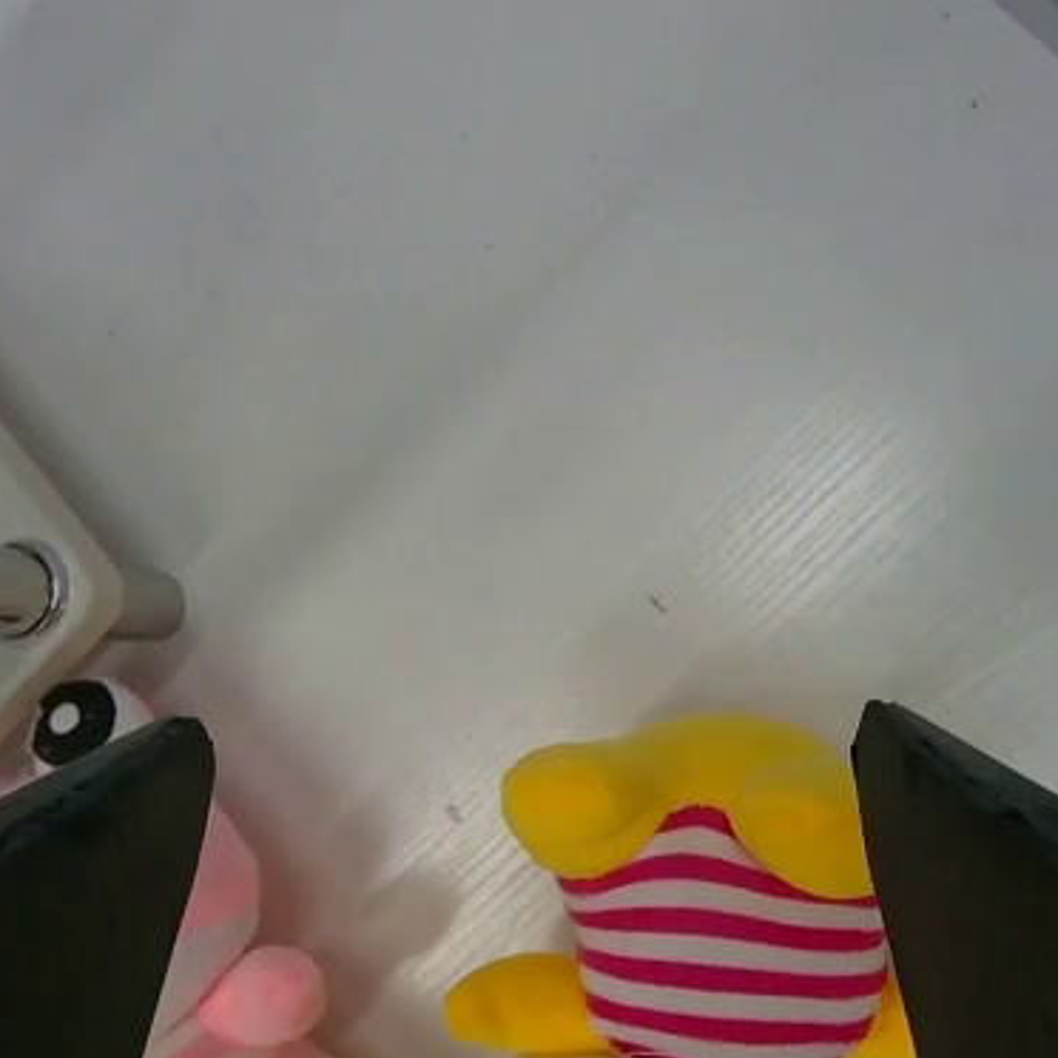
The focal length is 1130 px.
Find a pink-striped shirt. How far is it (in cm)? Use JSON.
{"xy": [723, 976], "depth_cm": 26.1}
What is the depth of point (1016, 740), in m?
0.315
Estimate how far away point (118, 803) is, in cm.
12.0
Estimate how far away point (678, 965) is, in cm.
26.3
